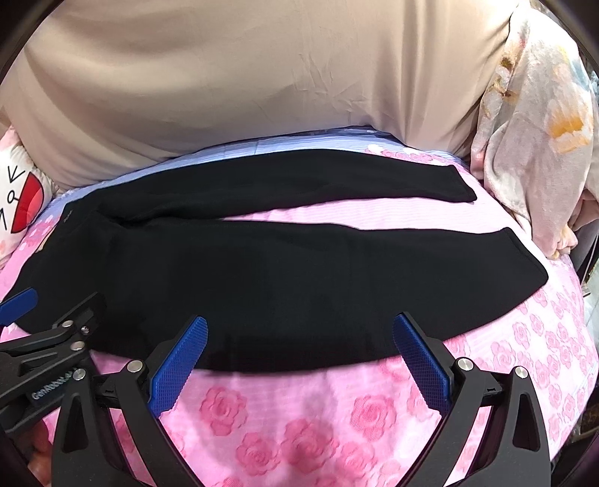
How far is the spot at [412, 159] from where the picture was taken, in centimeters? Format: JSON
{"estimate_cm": 43.0}

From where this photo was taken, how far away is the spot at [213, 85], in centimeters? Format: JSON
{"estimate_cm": 30.6}

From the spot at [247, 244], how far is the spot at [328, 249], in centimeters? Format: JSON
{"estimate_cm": 8.6}

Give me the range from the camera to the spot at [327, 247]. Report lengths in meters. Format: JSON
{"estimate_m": 0.241}

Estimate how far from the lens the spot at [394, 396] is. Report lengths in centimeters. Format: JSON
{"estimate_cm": 14.1}

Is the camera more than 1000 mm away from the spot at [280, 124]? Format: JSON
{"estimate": false}

